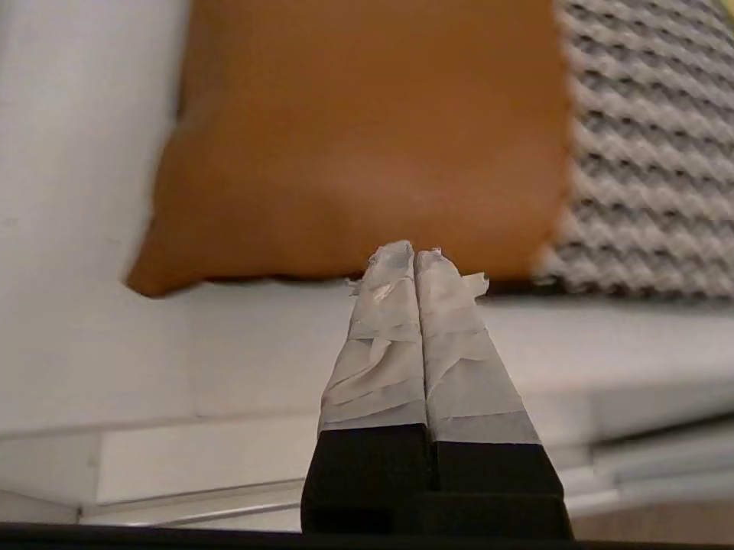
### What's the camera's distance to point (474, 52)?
244 mm

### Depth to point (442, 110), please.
231 mm

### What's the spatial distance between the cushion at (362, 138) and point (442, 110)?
44 mm

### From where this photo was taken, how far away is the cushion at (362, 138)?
215 mm

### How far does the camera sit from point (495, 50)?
247 mm

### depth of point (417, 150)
221 mm

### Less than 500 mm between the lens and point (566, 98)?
yes

